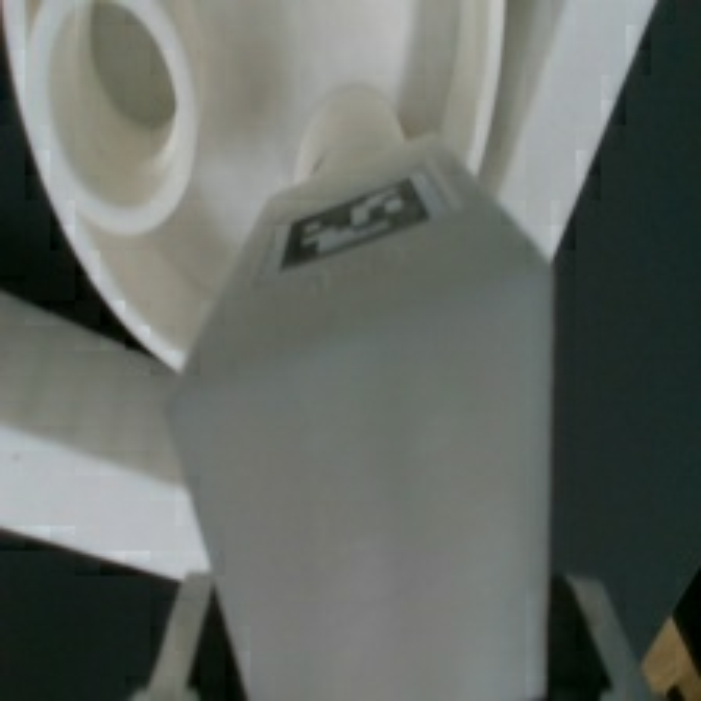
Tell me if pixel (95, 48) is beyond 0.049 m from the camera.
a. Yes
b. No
a
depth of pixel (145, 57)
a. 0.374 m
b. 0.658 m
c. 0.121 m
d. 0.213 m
c
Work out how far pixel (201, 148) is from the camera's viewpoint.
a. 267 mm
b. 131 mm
b
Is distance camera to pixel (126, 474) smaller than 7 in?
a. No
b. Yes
b
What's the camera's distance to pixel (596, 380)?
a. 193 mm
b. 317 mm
a
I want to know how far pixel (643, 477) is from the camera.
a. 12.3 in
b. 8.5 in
b
